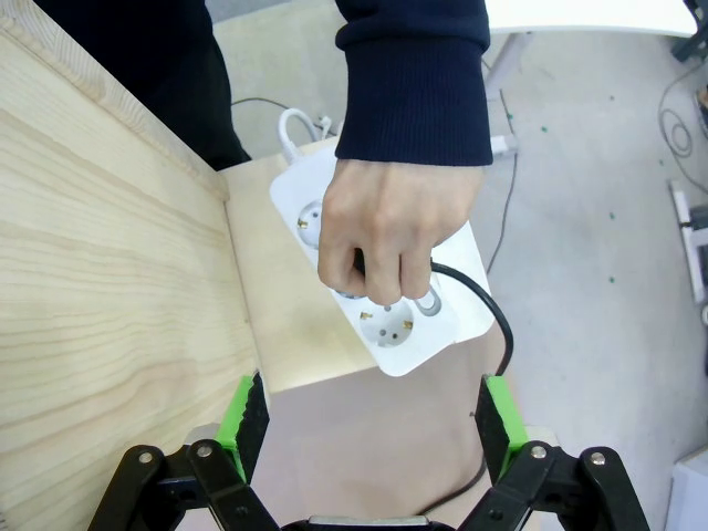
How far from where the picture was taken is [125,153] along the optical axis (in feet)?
0.55

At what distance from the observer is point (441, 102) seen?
0.17 meters

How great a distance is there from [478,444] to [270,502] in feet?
0.73

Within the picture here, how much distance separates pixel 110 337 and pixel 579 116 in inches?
67.63

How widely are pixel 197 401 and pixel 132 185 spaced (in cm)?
11.3

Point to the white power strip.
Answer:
(426, 321)

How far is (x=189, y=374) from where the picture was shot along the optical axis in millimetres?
188

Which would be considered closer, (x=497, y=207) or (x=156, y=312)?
(x=156, y=312)

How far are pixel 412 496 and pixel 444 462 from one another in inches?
1.91

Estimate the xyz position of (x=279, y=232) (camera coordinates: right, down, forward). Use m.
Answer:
(-0.064, -0.035, 0.334)

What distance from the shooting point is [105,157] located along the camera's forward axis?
0.15 m

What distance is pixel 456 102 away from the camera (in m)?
0.17

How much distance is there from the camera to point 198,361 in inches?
8.04

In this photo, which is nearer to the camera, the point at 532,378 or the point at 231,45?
the point at 532,378

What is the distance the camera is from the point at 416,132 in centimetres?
17.4

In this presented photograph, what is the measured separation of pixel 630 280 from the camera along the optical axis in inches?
51.12

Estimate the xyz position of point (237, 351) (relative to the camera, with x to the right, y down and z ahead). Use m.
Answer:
(-0.084, 0.055, 0.275)

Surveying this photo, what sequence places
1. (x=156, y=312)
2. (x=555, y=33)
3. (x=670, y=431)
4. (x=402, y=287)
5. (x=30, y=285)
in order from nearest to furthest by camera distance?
(x=30, y=285)
(x=156, y=312)
(x=402, y=287)
(x=670, y=431)
(x=555, y=33)
